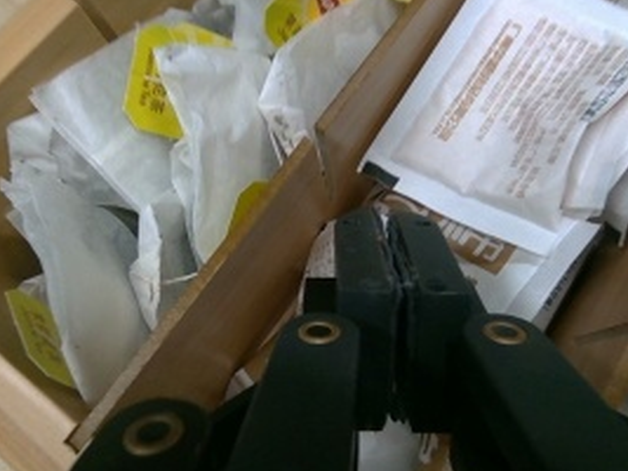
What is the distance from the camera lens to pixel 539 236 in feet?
0.357

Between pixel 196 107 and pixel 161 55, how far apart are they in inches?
0.60

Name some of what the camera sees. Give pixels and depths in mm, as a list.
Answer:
- divider [335,156]: 115 mm

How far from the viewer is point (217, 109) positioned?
11.7 centimetres

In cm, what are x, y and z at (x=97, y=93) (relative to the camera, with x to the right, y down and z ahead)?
(-5.3, -3.5, 12.8)

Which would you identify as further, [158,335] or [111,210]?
[111,210]

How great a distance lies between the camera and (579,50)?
11.8 centimetres

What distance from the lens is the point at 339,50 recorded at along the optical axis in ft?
0.433

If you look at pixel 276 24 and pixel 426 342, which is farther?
pixel 276 24

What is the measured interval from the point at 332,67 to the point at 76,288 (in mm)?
79

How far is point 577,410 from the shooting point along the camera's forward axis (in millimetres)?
54

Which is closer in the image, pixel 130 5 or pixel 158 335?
pixel 158 335

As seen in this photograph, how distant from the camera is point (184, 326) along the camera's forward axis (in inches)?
3.88

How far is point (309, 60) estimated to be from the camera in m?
0.128

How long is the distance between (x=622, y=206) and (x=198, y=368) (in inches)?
3.94

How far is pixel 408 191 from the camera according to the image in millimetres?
123

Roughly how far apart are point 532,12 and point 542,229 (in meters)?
0.056

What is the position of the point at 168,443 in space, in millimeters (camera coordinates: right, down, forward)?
(-15, 22, 56)
